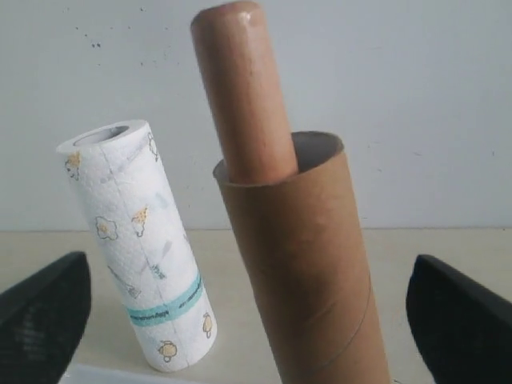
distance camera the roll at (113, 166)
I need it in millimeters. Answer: About 333 millimeters from the camera.
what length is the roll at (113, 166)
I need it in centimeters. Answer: Looks like 25.7 centimeters.
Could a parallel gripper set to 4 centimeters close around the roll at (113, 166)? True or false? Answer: False
